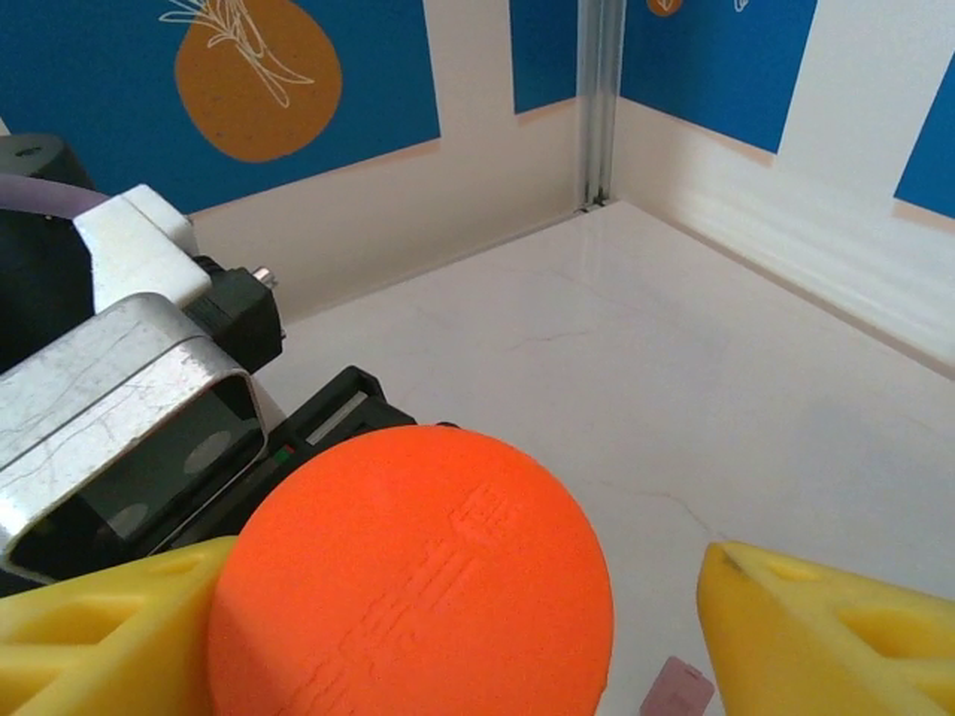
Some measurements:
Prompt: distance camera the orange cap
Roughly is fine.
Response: about 7 centimeters

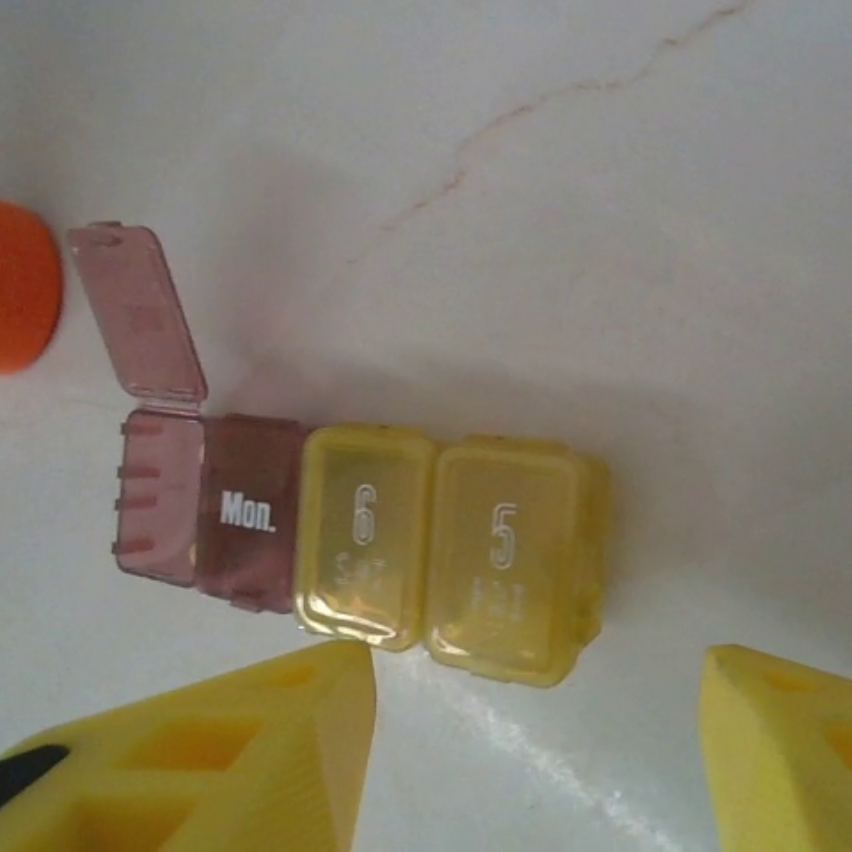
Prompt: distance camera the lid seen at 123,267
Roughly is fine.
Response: about 14 centimeters

